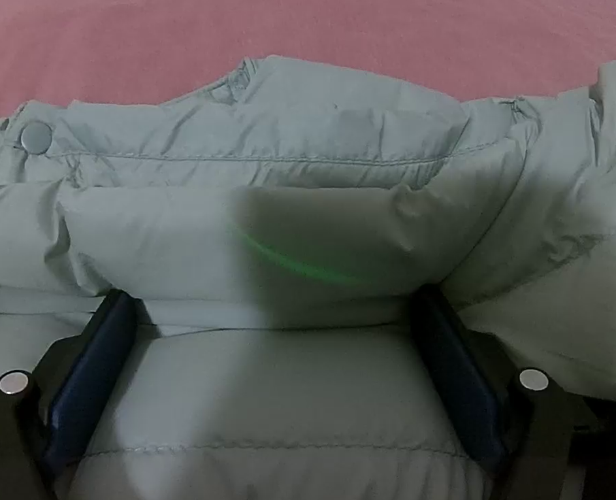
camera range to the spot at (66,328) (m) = 0.095
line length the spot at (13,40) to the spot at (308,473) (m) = 0.230
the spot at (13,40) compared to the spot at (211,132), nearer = spot at (211,132)
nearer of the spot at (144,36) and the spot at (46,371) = spot at (46,371)
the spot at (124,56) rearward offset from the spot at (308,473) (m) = 0.077
